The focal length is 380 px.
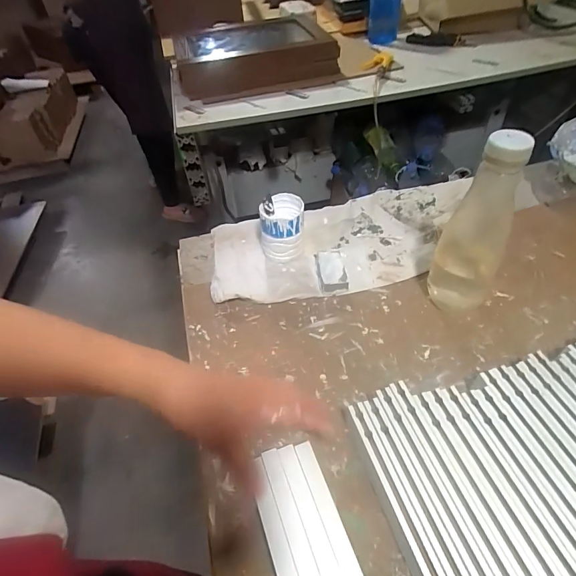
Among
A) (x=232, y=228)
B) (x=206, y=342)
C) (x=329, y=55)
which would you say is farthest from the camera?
(x=329, y=55)

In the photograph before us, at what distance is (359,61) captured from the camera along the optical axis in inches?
46.39

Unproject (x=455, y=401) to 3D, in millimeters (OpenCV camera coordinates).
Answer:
(168, 114, 382)

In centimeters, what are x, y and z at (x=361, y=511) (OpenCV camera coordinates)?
(6.8, 20.8, 35.5)

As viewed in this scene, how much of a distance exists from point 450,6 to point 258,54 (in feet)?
2.10

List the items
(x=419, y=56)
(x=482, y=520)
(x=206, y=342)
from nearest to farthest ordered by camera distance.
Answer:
(x=482, y=520), (x=206, y=342), (x=419, y=56)

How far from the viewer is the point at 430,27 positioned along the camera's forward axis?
1.32m

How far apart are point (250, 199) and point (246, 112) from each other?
60.8cm

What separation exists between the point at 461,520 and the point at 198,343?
34.3cm

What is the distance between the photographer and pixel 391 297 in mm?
532

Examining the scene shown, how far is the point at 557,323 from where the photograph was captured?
0.49 m

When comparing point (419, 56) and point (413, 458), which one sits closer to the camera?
point (413, 458)

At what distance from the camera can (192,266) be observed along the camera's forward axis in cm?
61.1

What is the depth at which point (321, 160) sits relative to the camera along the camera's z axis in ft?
5.07

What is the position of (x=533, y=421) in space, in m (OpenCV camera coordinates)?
(0.237, 0.129, 0.368)

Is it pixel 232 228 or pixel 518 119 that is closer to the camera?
pixel 232 228

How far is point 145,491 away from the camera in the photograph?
132.4cm

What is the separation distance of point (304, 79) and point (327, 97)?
4.61 inches

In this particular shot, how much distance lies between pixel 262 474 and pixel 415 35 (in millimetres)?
1553

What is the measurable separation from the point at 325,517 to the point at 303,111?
101.9 centimetres

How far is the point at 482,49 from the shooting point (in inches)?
47.32

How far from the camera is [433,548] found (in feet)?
1.08

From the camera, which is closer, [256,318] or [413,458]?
[413,458]
